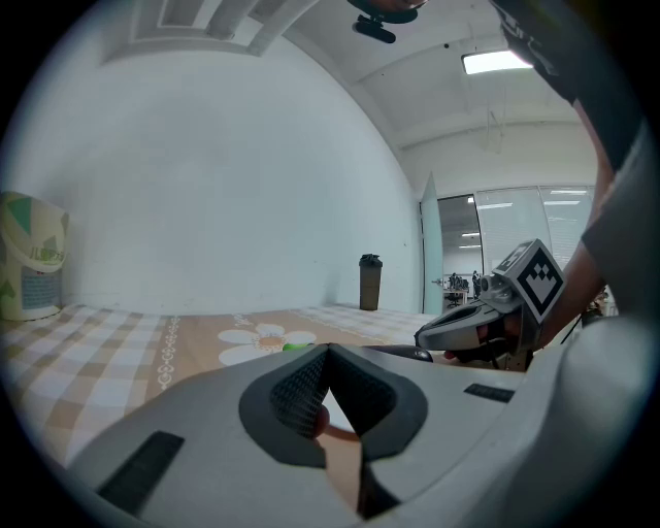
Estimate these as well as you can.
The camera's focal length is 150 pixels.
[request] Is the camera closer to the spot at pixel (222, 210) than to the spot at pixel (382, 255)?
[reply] Yes.
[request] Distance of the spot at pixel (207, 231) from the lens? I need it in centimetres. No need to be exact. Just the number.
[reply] 33
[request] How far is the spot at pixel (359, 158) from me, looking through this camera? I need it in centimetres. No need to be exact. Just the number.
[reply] 91
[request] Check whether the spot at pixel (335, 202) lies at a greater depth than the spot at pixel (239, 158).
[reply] Yes.
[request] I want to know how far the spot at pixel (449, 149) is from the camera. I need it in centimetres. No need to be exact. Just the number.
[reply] 193
